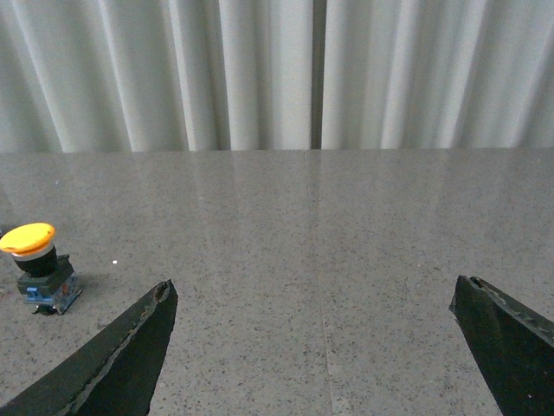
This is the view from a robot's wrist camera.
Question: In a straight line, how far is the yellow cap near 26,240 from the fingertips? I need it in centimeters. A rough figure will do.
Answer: My estimate: 26cm.

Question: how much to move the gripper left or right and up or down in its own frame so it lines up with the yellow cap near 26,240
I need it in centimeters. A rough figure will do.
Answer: It's 21cm to the left and 8cm down.

